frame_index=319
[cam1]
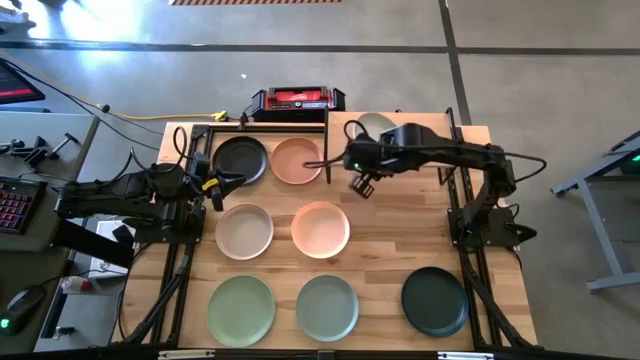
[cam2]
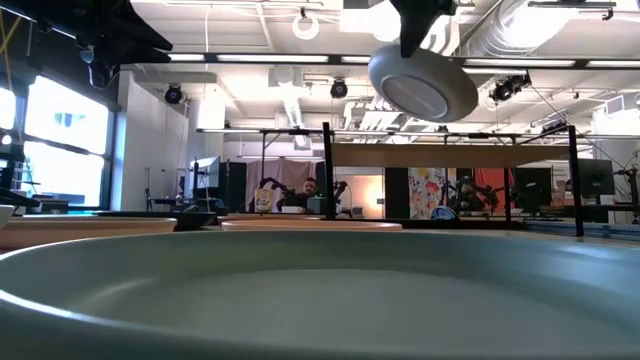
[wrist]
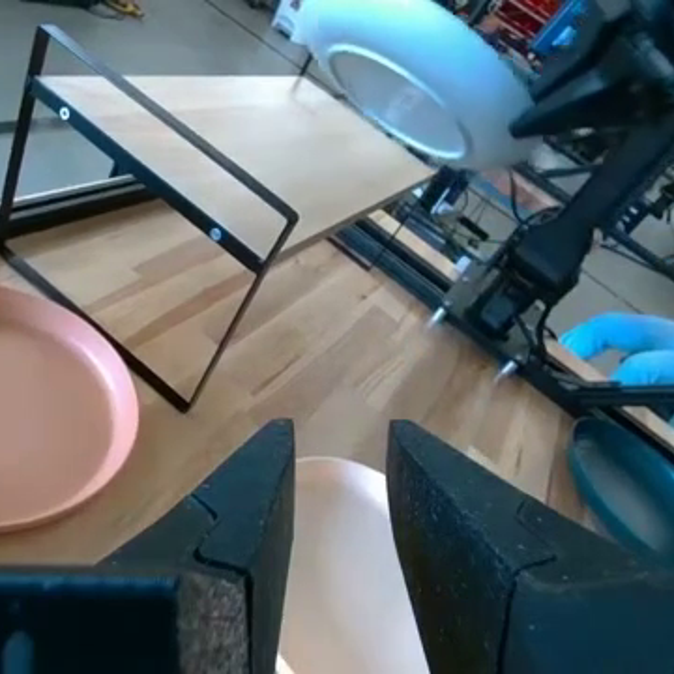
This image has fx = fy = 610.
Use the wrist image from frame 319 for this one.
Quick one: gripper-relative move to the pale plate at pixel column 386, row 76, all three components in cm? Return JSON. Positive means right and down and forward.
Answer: {"right_cm": 5.0, "down_cm": -8.4, "forward_cm": 33.6}
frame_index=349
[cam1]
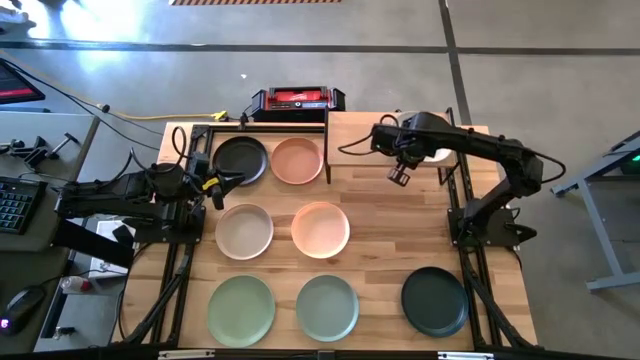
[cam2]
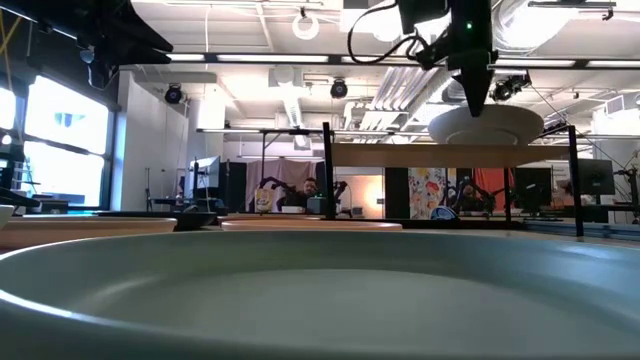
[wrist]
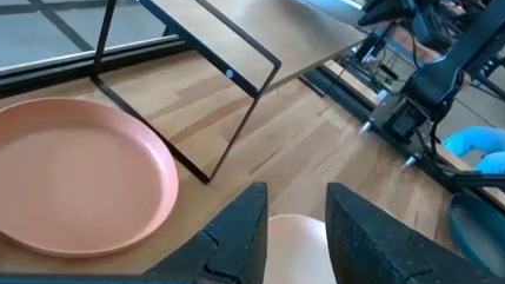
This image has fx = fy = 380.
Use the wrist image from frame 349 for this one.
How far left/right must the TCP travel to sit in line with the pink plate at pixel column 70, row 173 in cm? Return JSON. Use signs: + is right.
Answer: {"right_cm": -20.2}
